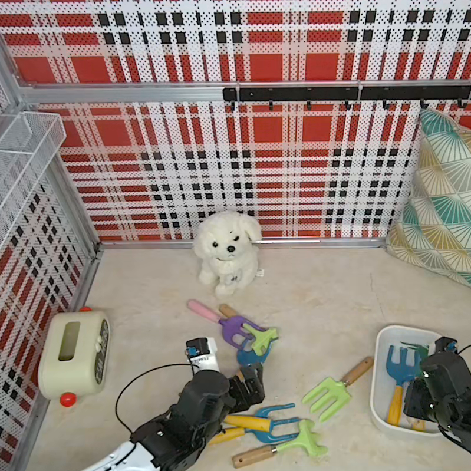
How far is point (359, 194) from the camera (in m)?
1.185
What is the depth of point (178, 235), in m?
1.286
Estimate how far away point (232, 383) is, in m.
0.734
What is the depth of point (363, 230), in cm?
128.8
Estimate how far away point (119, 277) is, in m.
1.168
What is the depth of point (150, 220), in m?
1.246
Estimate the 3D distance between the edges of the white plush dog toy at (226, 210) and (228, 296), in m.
0.224
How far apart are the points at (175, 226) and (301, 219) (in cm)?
36.9
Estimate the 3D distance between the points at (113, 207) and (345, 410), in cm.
82.4
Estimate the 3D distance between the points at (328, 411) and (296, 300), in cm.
31.0
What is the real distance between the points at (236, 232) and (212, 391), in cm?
46.2
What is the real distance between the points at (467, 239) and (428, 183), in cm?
15.6
